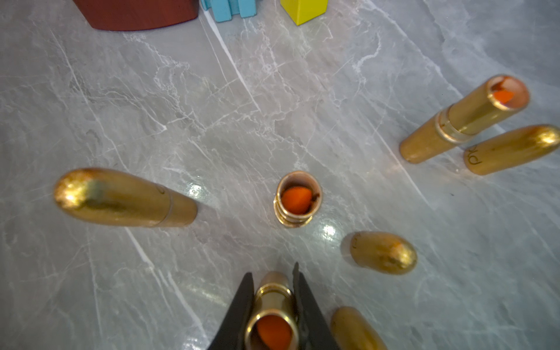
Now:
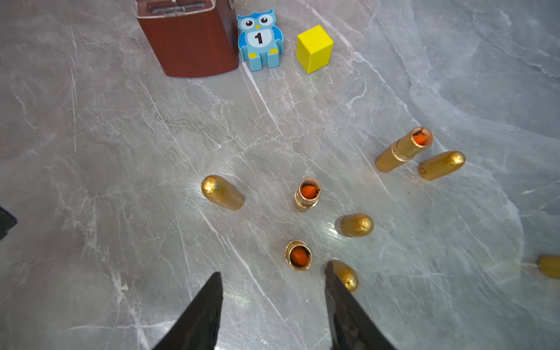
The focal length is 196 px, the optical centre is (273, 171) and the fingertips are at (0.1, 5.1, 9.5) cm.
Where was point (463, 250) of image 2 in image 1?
[546, 286]
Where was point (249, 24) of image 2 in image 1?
out of view
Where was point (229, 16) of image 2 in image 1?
out of view
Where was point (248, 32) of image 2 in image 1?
out of view
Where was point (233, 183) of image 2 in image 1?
[180, 183]
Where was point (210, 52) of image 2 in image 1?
out of view
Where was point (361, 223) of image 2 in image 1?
[396, 255]
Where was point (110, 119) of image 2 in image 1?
[2, 89]
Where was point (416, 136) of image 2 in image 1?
[497, 92]
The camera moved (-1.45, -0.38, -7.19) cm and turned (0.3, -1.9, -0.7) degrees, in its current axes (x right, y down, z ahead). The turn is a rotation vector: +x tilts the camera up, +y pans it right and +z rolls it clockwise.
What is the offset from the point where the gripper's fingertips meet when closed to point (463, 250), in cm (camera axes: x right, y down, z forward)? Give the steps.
In image 1: (546, 286)
Lens distortion: small
Without the rotation = (546, 286) rotated by (-0.3, 1.9, 0.7) degrees = (565, 297)
Disparity in x = 565 - 463 = 102 px
Pixels from centre = 565 - 273 = 292 px
Depth = (focal length · move right - pixels from centre · move ahead) / disparity = (196 · (-1.45) - 292 · (-7.19)) / 102 = (-284.2 - (-2099.48)) / 102 = 1815.28 / 102 = 17.8 cm
Right of the camera ≈ 17.3 cm
Down from the camera ≈ 6.8 cm
From the fingertips = (right, down, depth) - fingertips = (17.3, 6.8, 17.8) - (0.1, 5.1, 9.5) = (17.2, 1.7, 8.3) cm
If I closed now, would that point be between the fingertips? no
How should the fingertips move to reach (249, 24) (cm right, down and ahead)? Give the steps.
In image 1: out of view, so can't triangulate
Depth ≈ 24.2 cm
Right of the camera ≈ -3.0 cm
Down from the camera ≈ -16.8 cm
From the fingertips = (right, down, depth) - fingertips = (-3.0, -16.8, 24.2) - (0.1, 5.1, 9.5) = (-3.1, -21.9, 14.7) cm
If I closed now, would that point be between the fingertips? no
